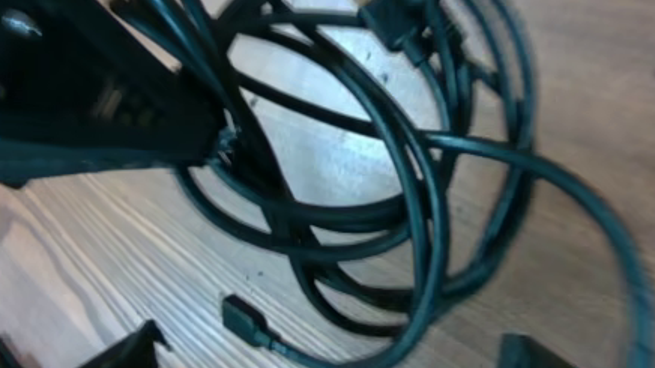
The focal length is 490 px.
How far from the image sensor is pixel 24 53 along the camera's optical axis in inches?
5.42

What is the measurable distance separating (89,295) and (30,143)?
15.75 inches

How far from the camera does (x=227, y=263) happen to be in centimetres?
39.5

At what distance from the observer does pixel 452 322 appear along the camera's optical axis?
11.55 inches

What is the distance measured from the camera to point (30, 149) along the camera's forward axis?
13.8 cm

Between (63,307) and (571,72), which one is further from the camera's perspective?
(63,307)

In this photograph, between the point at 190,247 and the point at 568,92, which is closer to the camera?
the point at 568,92

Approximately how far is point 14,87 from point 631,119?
0.926ft

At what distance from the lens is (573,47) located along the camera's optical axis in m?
0.283

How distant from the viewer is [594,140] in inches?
10.58

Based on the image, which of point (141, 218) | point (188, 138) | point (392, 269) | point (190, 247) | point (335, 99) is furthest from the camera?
point (141, 218)

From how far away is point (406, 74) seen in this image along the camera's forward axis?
0.337m

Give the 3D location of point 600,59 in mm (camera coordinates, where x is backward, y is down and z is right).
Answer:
(-274, -71, 156)

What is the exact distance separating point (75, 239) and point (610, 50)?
1.658 ft

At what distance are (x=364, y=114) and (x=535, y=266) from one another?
153mm

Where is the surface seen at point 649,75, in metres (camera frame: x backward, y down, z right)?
(-0.259, -0.059, 0.175)

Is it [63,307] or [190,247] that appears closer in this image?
[190,247]

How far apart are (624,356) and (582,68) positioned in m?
0.159

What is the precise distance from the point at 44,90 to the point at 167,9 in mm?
42

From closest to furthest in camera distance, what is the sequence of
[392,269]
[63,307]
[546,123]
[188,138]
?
1. [188,138]
2. [546,123]
3. [392,269]
4. [63,307]

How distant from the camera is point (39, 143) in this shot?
13.5cm

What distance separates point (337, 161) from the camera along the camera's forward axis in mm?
356

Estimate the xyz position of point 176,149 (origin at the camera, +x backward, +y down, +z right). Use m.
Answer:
(-0.147, -0.010, -0.045)
